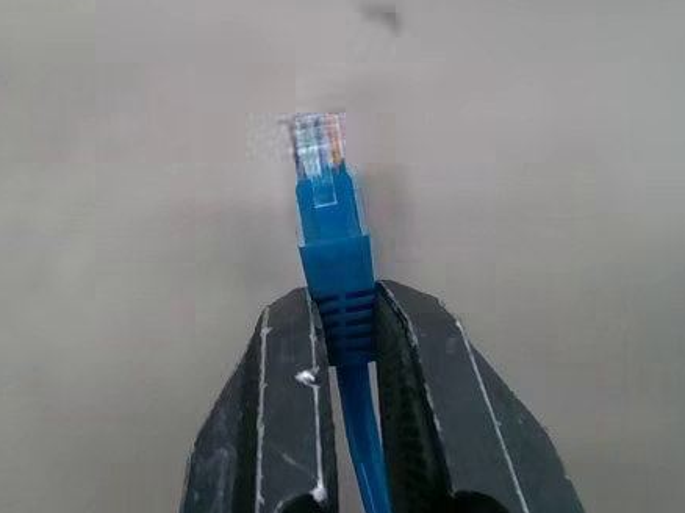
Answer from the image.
pixel [58, 251] vs pixel [454, 454] depth delta: 54 mm.
pixel [116, 344] vs pixel [199, 487] depth delta: 51 mm.
pixel [46, 219] vs pixel [379, 332] depth delta: 29 mm.
distance camera to pixel [405, 36]: 137 mm.
pixel [379, 332] to pixel [405, 36] dist: 76 mm.
